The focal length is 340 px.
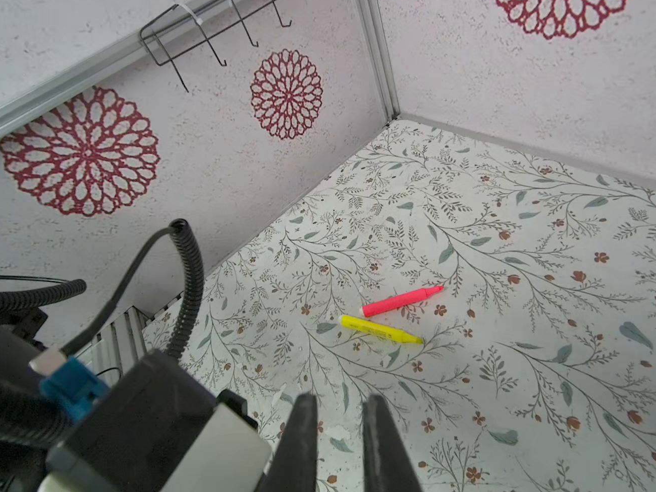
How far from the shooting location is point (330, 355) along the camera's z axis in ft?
1.577

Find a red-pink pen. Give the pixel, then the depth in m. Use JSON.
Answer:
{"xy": [403, 301], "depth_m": 0.481}

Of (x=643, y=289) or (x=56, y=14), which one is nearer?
(x=643, y=289)

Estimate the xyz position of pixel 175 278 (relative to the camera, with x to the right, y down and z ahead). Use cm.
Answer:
(-32.2, 6.3, 73.8)

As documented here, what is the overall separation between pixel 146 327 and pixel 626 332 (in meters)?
0.751

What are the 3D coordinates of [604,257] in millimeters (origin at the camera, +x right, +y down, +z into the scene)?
(356, 13, 420)

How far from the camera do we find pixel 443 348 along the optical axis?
1.407 ft

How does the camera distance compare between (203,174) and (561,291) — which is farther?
(203,174)

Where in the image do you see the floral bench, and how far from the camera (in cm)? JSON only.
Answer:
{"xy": [594, 346], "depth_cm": 36.8}

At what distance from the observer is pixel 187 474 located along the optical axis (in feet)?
0.291

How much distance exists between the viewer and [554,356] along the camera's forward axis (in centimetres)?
37.7

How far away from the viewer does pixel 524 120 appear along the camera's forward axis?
588 millimetres

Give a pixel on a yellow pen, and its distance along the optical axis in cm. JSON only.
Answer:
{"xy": [381, 330], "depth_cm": 46.3}

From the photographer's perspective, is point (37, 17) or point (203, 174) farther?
point (203, 174)

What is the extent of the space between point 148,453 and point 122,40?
58.6 centimetres

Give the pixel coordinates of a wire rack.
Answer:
(212, 17)

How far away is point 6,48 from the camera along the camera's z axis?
456mm

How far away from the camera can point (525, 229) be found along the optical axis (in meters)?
0.486

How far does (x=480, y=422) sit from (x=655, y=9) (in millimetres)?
493

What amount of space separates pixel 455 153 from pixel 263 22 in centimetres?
43.4

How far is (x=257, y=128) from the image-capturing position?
69.7 cm
